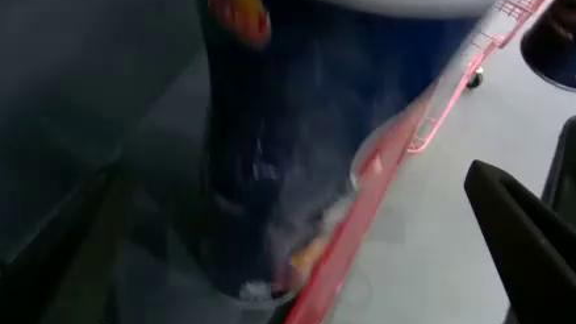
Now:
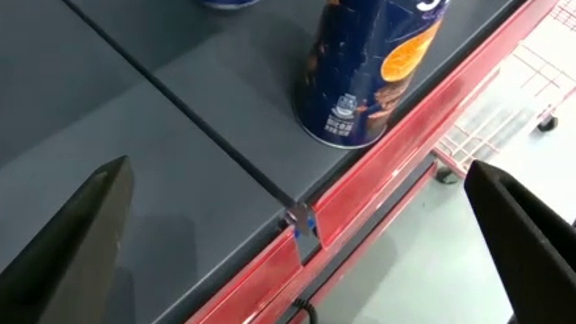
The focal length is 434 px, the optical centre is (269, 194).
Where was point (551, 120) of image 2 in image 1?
[476, 77]
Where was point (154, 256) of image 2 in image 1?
out of view
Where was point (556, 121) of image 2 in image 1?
[481, 77]
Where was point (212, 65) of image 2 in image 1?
hidden
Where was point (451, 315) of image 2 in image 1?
[420, 295]
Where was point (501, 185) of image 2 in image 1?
on the gripper
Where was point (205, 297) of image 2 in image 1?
out of view
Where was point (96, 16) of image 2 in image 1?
out of view
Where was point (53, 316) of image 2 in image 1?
on the gripper
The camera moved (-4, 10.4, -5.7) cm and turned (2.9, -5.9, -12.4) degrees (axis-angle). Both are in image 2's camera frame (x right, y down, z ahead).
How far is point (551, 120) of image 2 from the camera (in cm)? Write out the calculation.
In image 1: (476, 77)
Lens distortion: small
Without the rotation = (476, 77) rotated by (-2.9, 5.9, 12.4) degrees = (551, 148)
Parallax in y = 148 - 120 = 28 px
Pixels from centre = 148 - 194 = -46 px
Depth = (focal length * move down - pixels from centre * move ahead) / parallax = (434 * 10.4 - (-46) * (-5.7)) / 28 = (4513.6 - 262.2) / 28 = 4251.4 / 28 = 151.8 cm
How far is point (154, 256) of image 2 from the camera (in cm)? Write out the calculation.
In image 1: out of view, so can't triangulate
Depth by eye ≈ 23.7 cm
